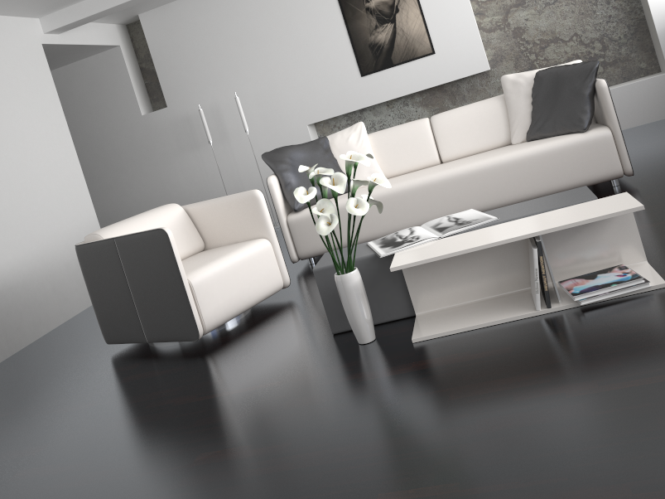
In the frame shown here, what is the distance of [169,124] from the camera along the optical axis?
297 inches

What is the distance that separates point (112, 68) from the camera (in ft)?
24.7

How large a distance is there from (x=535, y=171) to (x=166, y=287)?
2331 mm

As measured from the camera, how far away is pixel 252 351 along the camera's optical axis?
3.54 metres

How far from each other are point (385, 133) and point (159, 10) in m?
3.34

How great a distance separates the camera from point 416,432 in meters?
2.29

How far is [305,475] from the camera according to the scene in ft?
7.35

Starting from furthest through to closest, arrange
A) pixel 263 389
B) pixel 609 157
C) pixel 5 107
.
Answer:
1. pixel 5 107
2. pixel 609 157
3. pixel 263 389

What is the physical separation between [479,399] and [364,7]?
206 inches

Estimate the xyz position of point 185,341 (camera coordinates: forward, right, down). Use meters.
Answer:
(4.07, -0.80, 0.50)

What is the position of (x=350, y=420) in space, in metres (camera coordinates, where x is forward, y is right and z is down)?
(2.50, 0.06, 0.55)

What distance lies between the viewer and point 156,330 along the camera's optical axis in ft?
13.1

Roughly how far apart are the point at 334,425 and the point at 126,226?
7.43 feet

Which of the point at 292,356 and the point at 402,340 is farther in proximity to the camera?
the point at 292,356

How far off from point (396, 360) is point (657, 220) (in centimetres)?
162

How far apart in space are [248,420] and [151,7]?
5556 millimetres

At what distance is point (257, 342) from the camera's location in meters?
3.66

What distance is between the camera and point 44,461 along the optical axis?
9.78 ft

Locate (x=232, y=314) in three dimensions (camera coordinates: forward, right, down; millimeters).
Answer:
(3980, -538, 342)

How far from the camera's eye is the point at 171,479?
8.14 ft

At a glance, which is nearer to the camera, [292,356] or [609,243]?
[609,243]

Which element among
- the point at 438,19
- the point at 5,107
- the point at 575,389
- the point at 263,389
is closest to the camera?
the point at 575,389

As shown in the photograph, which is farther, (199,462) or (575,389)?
(199,462)
